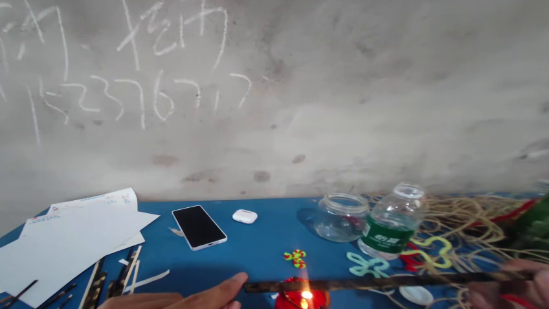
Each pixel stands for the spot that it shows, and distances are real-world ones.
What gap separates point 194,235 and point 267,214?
0.637 ft

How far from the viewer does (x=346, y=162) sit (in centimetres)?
63.5

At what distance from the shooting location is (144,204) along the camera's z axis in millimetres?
500

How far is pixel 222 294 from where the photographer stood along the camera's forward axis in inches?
4.96

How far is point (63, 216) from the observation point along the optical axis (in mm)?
378

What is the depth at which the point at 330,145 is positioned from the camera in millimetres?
598

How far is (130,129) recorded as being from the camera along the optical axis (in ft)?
1.461

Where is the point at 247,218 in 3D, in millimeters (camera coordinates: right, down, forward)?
(-60, 199, 457)

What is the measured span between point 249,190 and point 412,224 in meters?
0.361

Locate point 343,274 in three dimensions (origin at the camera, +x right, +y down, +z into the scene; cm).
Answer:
(11.1, 26.0, 34.7)

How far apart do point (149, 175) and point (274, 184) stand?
0.368 metres

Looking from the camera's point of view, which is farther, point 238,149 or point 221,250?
point 238,149

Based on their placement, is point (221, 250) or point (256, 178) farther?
point (256, 178)

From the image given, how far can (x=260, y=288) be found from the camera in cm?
14.2

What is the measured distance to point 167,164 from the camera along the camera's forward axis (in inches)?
19.77

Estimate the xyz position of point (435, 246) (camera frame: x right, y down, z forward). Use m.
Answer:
(0.293, 0.233, 0.456)

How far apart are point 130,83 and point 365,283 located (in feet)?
1.867

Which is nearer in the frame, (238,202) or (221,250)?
(221,250)

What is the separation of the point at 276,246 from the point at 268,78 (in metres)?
0.463

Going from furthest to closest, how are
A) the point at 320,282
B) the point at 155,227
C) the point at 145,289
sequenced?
the point at 155,227 > the point at 145,289 > the point at 320,282

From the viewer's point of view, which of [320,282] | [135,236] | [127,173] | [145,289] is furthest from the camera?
[127,173]

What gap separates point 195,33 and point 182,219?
0.523 m

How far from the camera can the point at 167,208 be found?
48.0 centimetres
